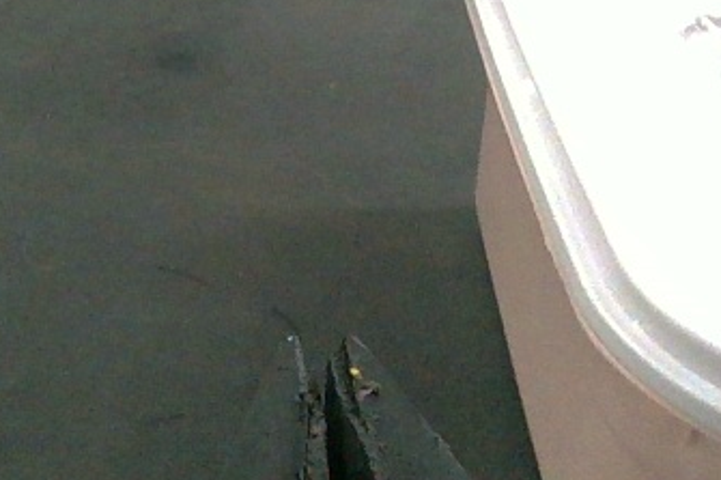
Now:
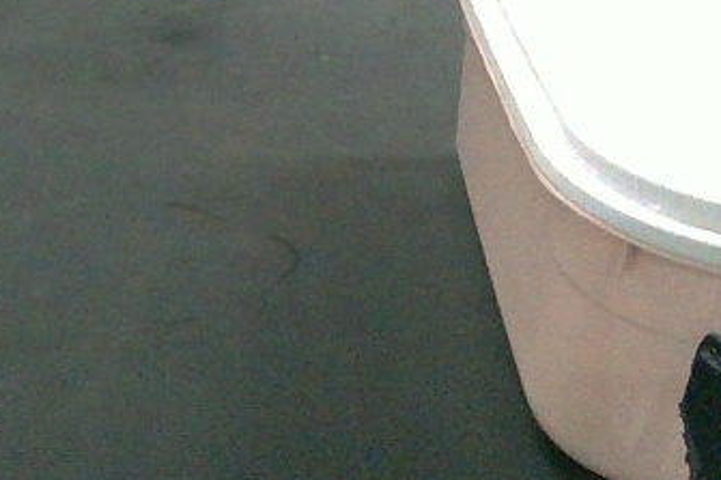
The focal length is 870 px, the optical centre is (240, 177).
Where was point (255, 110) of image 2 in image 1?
[255, 150]
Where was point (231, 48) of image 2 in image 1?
[231, 73]
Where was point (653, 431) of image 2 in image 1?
out of view
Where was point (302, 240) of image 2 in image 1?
[304, 313]
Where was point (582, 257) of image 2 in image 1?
[629, 412]
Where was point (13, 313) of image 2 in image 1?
out of view
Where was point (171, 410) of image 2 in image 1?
out of view
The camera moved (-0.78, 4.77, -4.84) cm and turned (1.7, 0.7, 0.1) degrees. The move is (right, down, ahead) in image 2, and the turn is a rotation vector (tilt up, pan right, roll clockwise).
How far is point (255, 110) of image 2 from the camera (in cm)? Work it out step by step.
In image 1: (255, 150)
Lens distortion: small
Without the rotation = (255, 150) rotated by (-1.7, -0.7, -0.1) degrees = (244, 176)
Parallax in y = 176 − 110 = 66 px
Pixels from centre = 176 − 177 = -1 px
Depth = (focal length × move down − pixels from centre × move ahead) ÷ parallax = (870 × 4.77 − (-1) × (-4.84)) ÷ 66 = (4149.9 − 4.84) ÷ 66 = 4145.06 ÷ 66 = 62.8 cm
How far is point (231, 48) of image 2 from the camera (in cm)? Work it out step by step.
In image 1: (231, 73)
Lens distortion: small
Without the rotation = (231, 73) rotated by (-1.7, -0.7, -0.1) degrees = (220, 99)
Parallax in y = 99 − 48 = 51 px
Pixels from centre = 99 − 177 = -78 px
Depth = (focal length × move down − pixels from centre × move ahead) ÷ parallax = (870 × 4.77 − (-78) × (-4.84)) ÷ 51 = (4149.9 − 377.52) ÷ 51 = 3772.38 ÷ 51 = 74.0 cm
